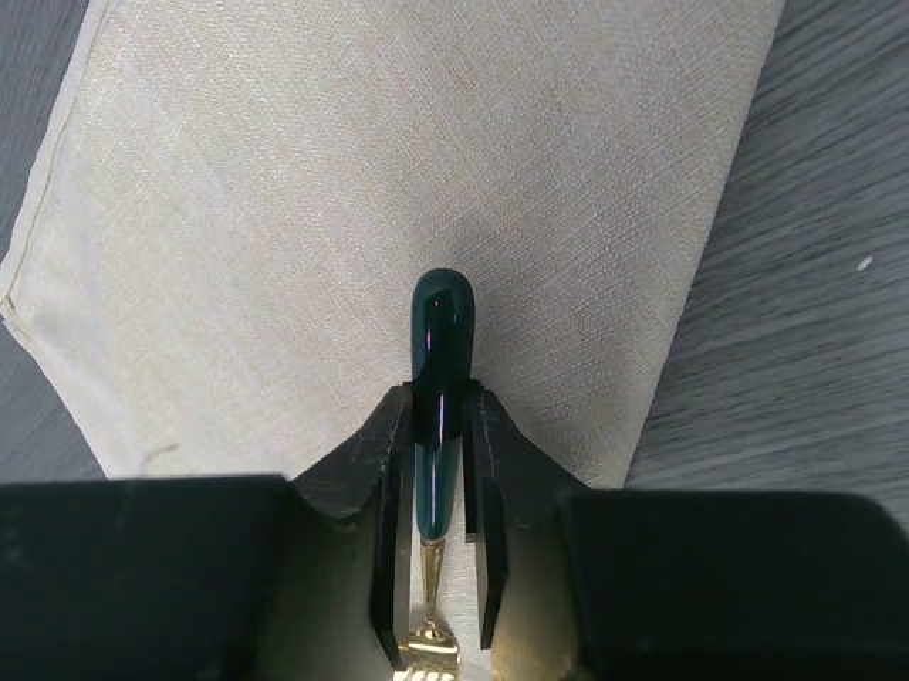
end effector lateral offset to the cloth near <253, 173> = Left by 5.9 cm
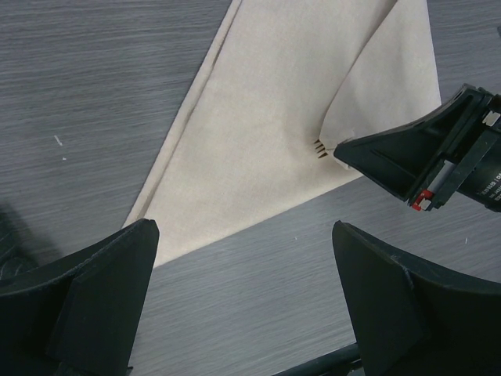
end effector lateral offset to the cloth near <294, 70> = Right by 5.5 cm
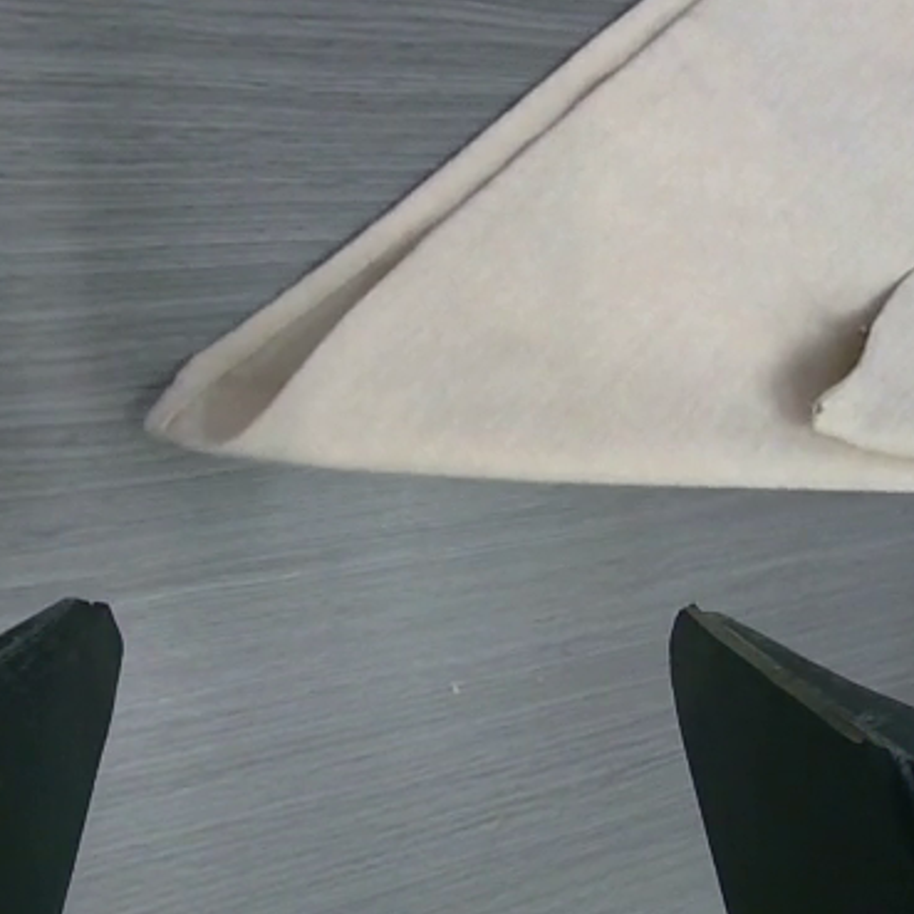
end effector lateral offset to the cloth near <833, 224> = Right by 17.3 cm
